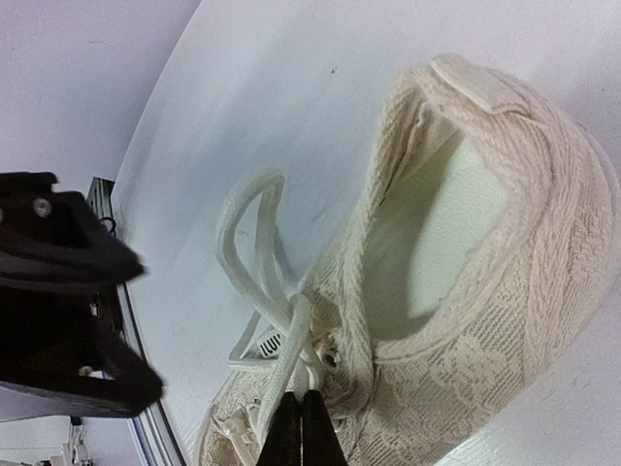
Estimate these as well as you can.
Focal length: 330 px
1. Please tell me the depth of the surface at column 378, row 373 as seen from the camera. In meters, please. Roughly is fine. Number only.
0.08
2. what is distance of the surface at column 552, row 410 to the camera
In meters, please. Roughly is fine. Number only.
0.09
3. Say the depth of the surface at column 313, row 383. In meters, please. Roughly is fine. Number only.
0.09
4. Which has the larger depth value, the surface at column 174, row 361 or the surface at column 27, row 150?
surface at column 27, row 150
